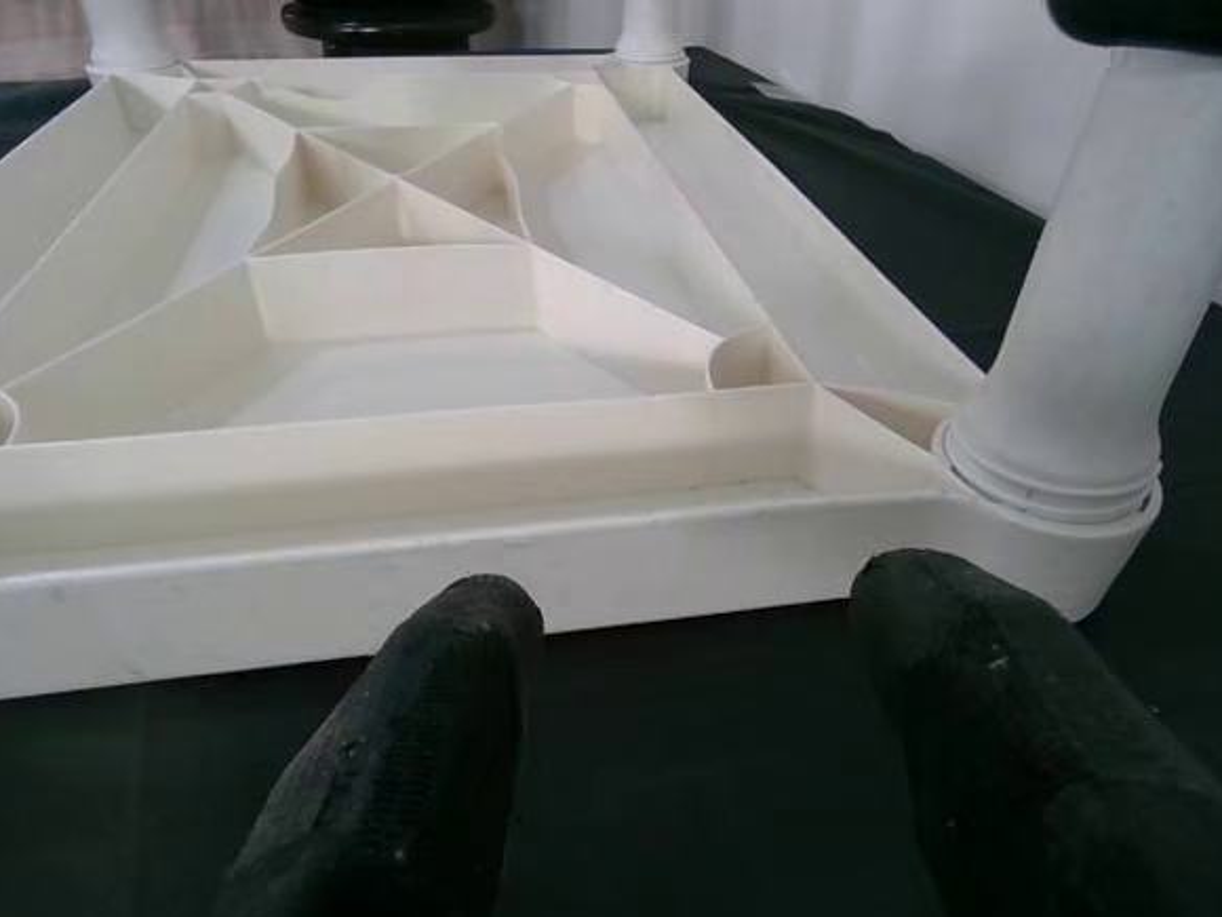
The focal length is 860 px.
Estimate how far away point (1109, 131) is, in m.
0.152
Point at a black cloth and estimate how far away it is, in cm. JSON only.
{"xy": [711, 854], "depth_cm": 15.7}
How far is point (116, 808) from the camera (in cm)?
16.6
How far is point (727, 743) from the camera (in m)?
0.178
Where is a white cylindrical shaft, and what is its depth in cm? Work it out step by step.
Location: (1183, 142)
Edges: (1028, 510), (1211, 57)
Apparent size = √((1211 − 1028)² + (510 − 57)²) = 489 px
True size ≈ 8.7 cm
Depth = focal length × true size ÷ apparent size = 860 × 8.7 ÷ 489 = 15.3 cm
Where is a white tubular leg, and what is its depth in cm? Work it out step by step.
Location: (649, 41)
Edges: (622, 33), (679, 33)
Apparent size = 679 − 622 = 57 px
True size ≈ 3.6 cm
Depth = focal length × true size ÷ apparent size = 860 × 3.6 ÷ 57 = 54.3 cm
